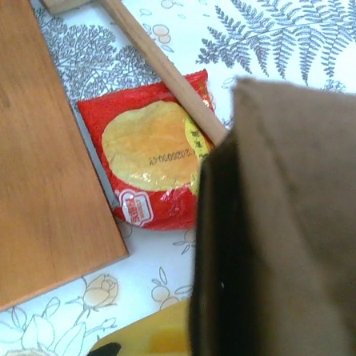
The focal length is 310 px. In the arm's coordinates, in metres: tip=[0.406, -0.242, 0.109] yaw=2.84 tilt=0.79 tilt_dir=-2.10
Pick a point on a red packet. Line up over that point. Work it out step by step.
Red packet: pixel (153, 161)
Spot straight below the gripper: (192, 300)
Gap right in the image ≈ -0.024 m
Gap up in the image ≈ 0.072 m
Image right, in the arm's axes = (cos(yaw), sin(yaw)) = (cos(2.84), sin(2.84)) = (-0.955, 0.297)
Image up, in the arm's axes = (-sin(yaw), cos(yaw)) = (-0.297, -0.955)
Move = gap right * image right + gap up * image up = -0.024 * (-0.955, 0.297) + 0.072 * (-0.297, -0.955) = (0.002, -0.076) m
New position = tip + move = (0.406, -0.242) + (0.002, -0.076) = (0.408, -0.318) m
Length of the move = sqrt(0.002^2 + (-0.076)^2) = 0.076 m
Lined up before moving (within 0.02 m)? 0.076 >= 0.02, so no
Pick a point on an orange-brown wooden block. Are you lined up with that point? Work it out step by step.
Orange-brown wooden block: pixel (18, 161)
Spot straight below the gripper: (192, 300)
Gap right in the image ≈ -0.094 m
Gap up in the image ≈ 0.071 m
Image right, in the arm's axes = (cos(yaw), sin(yaw)) = (cos(2.84), sin(2.84)) = (-0.955, 0.297)
Image up, in the arm's axes = (-sin(yaw), cos(yaw)) = (-0.297, -0.955)
Move = gap right * image right + gap up * image up = -0.094 * (-0.955, 0.297) + 0.071 * (-0.297, -0.955) = (0.069, -0.096) m
New position = tip + move = (0.406, -0.242) + (0.069, -0.096) = (0.475, -0.338) m
Length of the move = sqrt(0.069^2 + (-0.096)^2) = 0.118 m
Lined up (within 0.02 m)? 0.118 >= 0.02, so no
